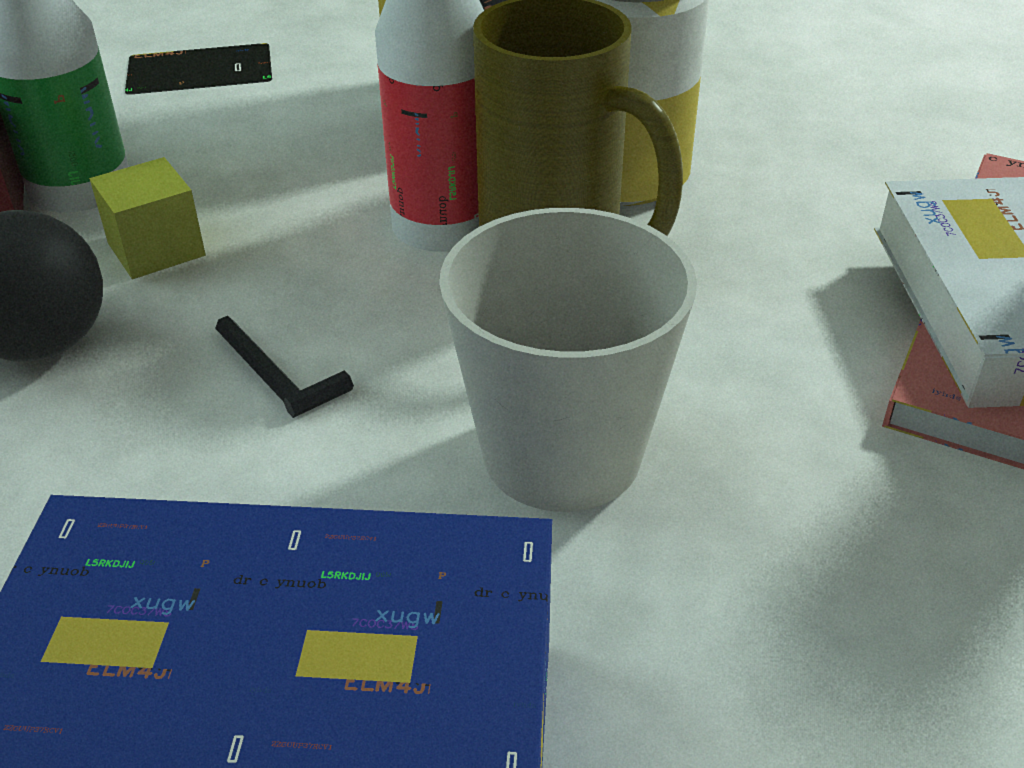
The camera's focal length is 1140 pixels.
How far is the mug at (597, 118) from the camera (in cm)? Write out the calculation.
True size ≈ 8.2 cm
Edge pixels: (476, 118), (668, 118)
Apparent size = 668 - 476 = 192 px
Distance = focal length · true size / apparent size = 1140 · 8.2 / 192 = 48.7 cm
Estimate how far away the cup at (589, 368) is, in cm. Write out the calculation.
True size ≈ 10.7 cm
Edge pixels: (549, 208), (620, 493)
Apparent size = √((620 - 549)² + (493 - 208)²) = 294 px
Distance = focal length · true size / apparent size = 1140 · 10.7 / 294 = 41.5 cm
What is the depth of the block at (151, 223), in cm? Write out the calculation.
True size ≈ 5.0 cm
Edge pixels: (134, 165), (164, 268)
Apparent size = √((164 - 134)² + (268 - 165)²) = 107 px
Distance = focal length · true size / apparent size = 1140 · 5.0 / 107 = 53.3 cm
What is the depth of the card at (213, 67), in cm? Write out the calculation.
True size ≈ 8.5 cm
Edge pixels: (127, 75), (270, 62)
Apparent size = √((270 - 127)² + (75 - 62)²) = 144 px
Distance = focal length · true size / apparent size = 1140 · 8.5 / 144 = 67.3 cm
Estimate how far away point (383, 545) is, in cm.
32.3
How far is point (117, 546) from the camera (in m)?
0.324
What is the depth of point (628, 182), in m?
0.560
